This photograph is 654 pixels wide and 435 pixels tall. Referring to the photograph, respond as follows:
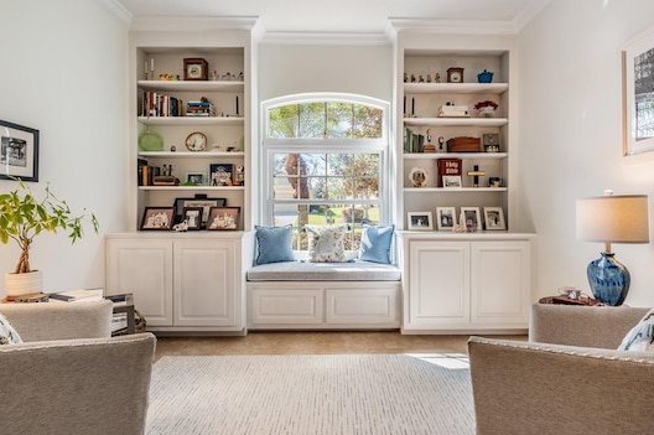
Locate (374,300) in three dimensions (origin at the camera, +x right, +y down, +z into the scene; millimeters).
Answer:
(431, 741, 3685)

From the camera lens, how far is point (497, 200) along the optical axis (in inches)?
163

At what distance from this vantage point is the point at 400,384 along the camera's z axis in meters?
2.56

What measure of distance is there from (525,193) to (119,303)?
11.2 ft

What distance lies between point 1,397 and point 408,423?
1697mm

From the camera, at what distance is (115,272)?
3572mm

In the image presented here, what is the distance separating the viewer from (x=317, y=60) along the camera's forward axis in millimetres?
4168

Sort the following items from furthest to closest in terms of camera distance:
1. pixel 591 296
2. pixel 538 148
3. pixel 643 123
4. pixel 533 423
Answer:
pixel 538 148 > pixel 591 296 > pixel 643 123 > pixel 533 423

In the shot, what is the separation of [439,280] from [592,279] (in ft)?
4.71

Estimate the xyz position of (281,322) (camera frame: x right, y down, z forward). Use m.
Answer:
(-0.40, 0.94, 3.73)

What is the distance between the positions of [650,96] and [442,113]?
201cm

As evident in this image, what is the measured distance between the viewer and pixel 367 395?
2.41 m

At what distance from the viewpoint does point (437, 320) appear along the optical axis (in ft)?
11.7

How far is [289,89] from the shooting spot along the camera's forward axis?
4184 millimetres

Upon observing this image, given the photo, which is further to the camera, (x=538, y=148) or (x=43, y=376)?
(x=538, y=148)

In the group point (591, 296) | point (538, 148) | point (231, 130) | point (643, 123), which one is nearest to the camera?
point (643, 123)

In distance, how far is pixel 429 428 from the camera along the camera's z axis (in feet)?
6.69

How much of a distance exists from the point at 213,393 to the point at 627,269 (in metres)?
2.47

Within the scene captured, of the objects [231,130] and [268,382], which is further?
[231,130]

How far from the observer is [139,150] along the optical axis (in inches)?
158

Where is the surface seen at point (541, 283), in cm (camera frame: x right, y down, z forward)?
(180, 55, 339)

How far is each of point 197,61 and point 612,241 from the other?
3696mm

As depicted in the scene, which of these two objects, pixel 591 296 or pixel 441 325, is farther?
pixel 441 325
